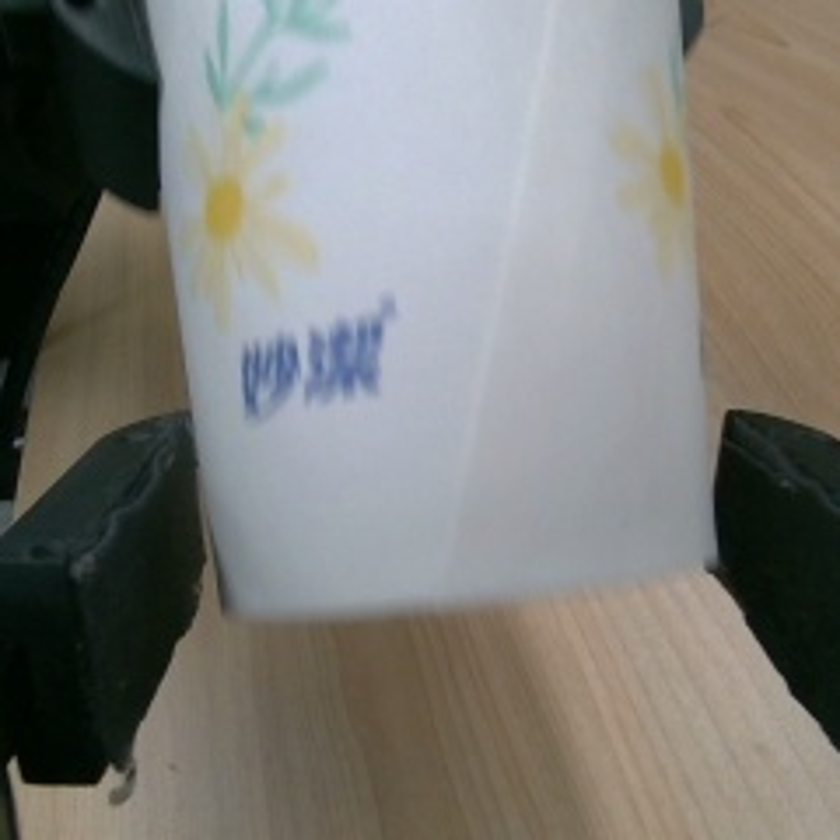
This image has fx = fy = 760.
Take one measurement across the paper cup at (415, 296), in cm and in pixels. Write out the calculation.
Physical size ~ 5.4 cm
Opposite edges: (183, 312), (693, 278)
Size in pixels = sqrt((693 - 183)**2 + (312 - 278)**2) = 511 px
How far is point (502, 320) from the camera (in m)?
0.071
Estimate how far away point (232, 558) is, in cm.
8.2
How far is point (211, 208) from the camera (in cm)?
7.6
